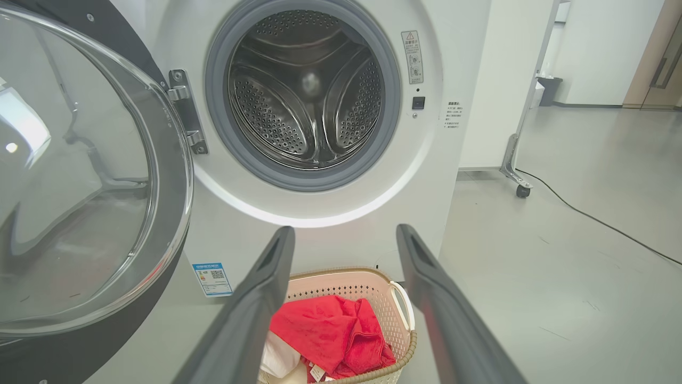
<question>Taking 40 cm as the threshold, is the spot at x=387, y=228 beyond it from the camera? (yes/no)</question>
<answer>Yes.</answer>
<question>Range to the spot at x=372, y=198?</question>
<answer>Approximately 55.0 cm.</answer>
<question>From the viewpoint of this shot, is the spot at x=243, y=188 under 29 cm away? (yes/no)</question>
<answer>No.</answer>
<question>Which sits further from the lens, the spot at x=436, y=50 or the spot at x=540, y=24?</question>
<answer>The spot at x=540, y=24.</answer>
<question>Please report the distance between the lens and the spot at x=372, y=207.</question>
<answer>Approximately 54.2 cm.</answer>
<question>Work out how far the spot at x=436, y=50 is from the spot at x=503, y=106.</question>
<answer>Approximately 88.9 cm.</answer>
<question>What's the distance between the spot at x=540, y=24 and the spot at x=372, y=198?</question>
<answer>Approximately 101.6 cm.</answer>
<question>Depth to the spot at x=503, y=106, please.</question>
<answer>Approximately 110.1 cm.</answer>
